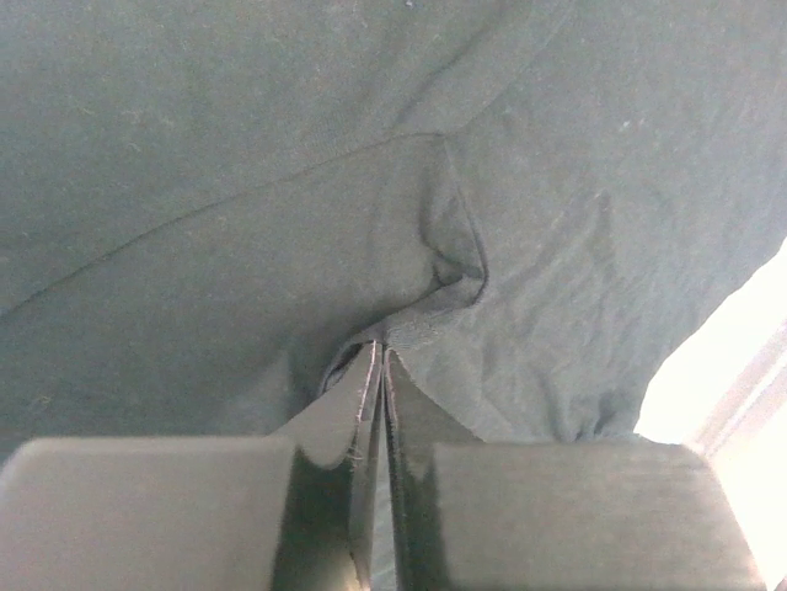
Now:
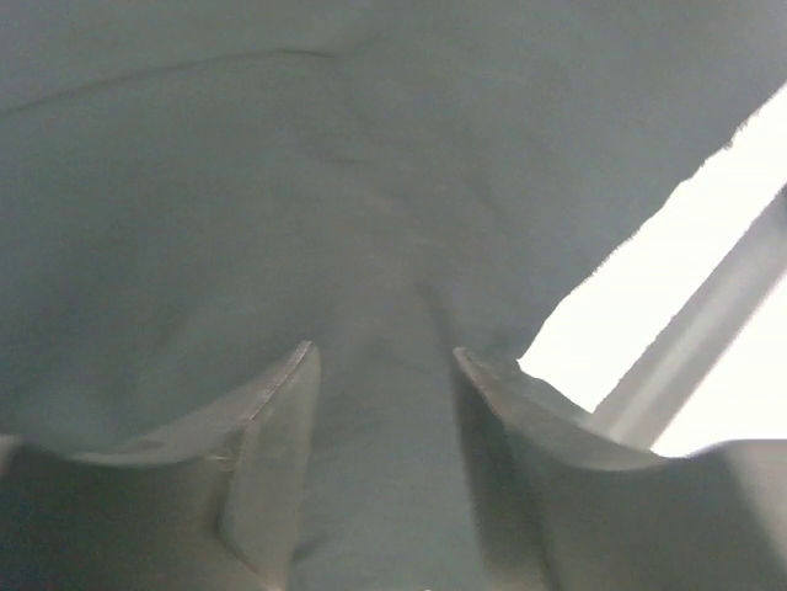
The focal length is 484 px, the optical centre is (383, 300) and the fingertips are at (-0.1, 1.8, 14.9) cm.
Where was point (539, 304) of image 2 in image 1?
[645, 367]
